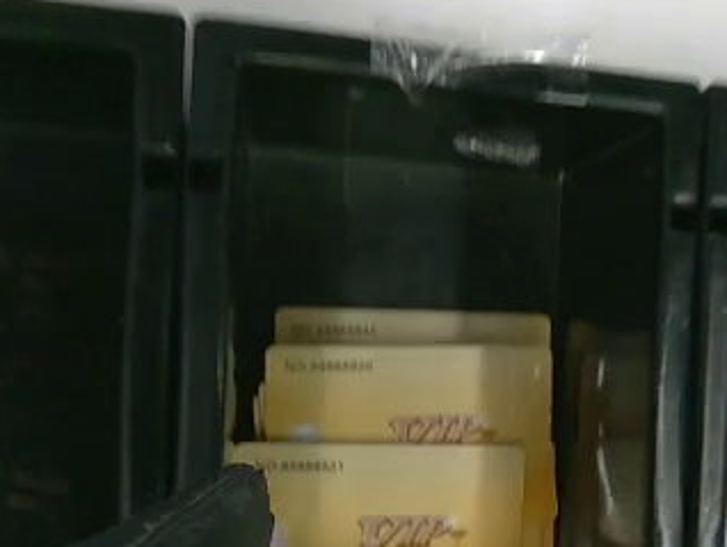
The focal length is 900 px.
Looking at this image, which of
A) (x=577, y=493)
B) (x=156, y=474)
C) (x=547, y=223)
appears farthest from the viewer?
(x=547, y=223)

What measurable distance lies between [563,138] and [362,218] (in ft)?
0.222

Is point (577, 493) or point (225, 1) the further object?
point (225, 1)

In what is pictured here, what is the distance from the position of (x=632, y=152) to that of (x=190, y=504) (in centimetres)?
15.6

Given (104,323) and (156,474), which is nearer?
(156,474)

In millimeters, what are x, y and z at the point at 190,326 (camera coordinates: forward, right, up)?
(200, -36, -12)

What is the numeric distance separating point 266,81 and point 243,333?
79 mm

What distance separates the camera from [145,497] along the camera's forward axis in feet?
0.654

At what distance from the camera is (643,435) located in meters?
0.215

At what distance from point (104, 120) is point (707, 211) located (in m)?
0.161

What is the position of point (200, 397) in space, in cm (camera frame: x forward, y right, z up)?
(19.9, -3.4, -2.7)

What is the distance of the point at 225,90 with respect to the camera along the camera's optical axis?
0.203m

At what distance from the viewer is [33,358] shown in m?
0.260

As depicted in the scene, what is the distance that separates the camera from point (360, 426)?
0.261 meters

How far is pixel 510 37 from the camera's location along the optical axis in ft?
0.961

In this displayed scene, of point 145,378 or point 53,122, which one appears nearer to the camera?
point 145,378

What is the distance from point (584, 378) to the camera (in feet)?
0.840

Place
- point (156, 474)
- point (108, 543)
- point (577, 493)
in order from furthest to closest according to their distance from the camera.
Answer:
1. point (577, 493)
2. point (156, 474)
3. point (108, 543)

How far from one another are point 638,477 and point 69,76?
16.6 centimetres

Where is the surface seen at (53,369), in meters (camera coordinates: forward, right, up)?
(0.259, -0.083, -0.027)

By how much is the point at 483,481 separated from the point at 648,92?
0.399 feet

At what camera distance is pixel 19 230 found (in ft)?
0.863

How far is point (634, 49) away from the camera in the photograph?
0.298 metres
